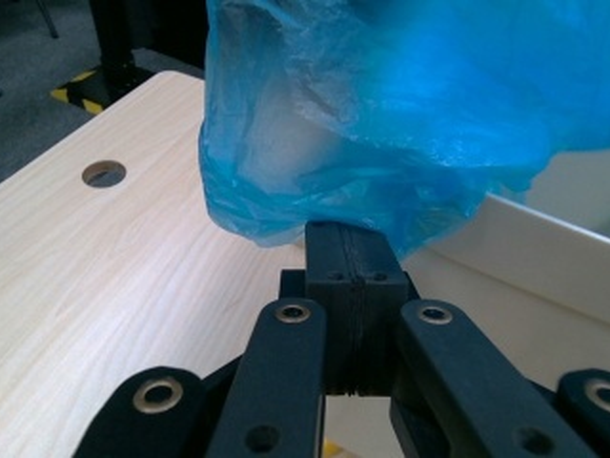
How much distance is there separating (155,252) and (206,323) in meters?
0.100

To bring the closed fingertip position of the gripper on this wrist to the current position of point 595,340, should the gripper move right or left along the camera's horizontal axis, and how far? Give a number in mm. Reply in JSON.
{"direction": "right", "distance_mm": 51}

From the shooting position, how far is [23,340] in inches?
13.75

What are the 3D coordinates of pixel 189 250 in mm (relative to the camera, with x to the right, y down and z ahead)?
(-121, 23, 433)

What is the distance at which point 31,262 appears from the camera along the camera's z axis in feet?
1.311

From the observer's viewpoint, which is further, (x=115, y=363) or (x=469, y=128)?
(x=115, y=363)

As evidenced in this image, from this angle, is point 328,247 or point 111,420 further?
point 328,247

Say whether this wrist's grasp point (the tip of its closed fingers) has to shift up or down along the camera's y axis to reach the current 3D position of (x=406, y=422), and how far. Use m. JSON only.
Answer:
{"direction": "down", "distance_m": 0.027}

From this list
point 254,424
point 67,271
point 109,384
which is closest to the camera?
point 254,424

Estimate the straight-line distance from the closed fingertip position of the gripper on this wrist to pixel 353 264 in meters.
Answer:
0.027

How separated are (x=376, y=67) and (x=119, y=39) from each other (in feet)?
5.618

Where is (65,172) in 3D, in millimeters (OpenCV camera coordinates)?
(-283, -66, 486)

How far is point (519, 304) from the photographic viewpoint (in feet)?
0.302

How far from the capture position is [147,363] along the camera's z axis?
1.150ft

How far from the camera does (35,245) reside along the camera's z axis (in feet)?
1.356

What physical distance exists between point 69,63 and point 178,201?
1.679 m

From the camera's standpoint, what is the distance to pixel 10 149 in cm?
137.5

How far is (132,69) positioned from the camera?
1622 mm

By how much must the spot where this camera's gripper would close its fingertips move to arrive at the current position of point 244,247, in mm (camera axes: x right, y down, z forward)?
(-74, 12, 332)

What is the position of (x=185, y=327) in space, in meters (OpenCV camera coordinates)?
(-0.109, 0.090, 0.377)

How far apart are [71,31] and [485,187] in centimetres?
236.9

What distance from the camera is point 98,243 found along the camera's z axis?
1.395ft

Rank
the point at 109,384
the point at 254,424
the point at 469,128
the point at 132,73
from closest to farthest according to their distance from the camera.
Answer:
the point at 254,424
the point at 469,128
the point at 109,384
the point at 132,73

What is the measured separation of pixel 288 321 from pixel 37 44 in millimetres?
2282

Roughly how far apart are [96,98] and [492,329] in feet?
5.919

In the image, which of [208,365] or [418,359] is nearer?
[418,359]

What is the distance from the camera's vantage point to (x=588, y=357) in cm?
8.9
